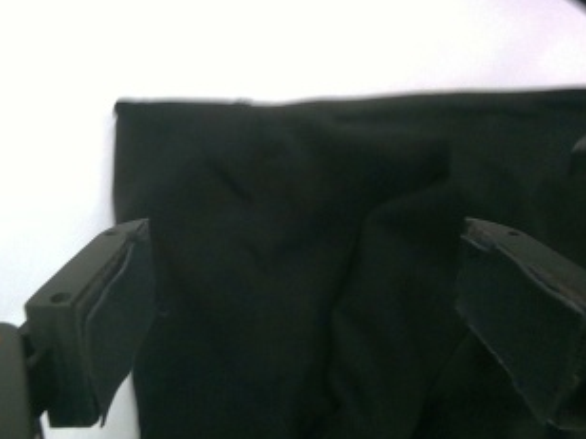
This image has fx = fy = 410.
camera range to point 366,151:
223 mm.
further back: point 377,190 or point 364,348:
Point 377,190.
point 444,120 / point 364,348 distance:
161 mm.
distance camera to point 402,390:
175 mm.
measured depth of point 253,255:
184 mm.
